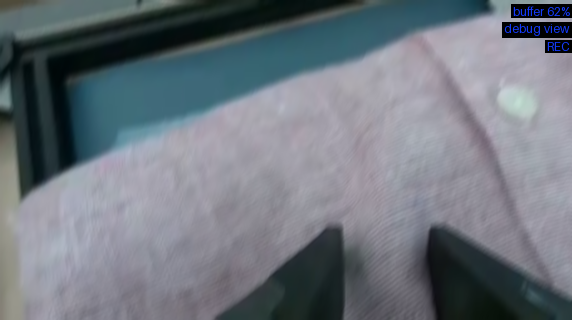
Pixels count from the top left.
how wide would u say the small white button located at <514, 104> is 0.5 inches.
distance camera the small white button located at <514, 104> 5.0 inches.
